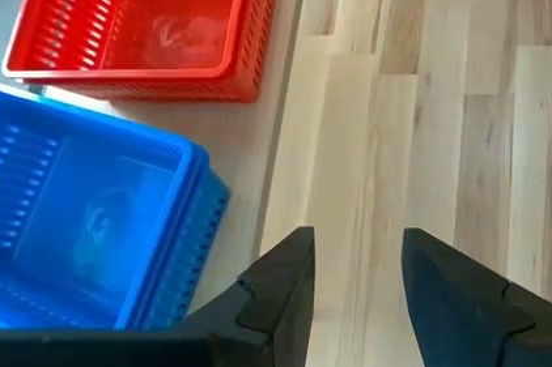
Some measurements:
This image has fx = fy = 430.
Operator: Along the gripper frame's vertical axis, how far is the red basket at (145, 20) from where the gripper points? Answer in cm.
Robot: up: 5.7 cm
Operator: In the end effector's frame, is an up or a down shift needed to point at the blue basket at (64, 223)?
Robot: down
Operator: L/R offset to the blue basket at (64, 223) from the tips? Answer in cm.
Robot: left: 18.3 cm
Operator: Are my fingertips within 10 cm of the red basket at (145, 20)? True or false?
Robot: false
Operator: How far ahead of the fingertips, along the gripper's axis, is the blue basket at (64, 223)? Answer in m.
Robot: 0.151 m
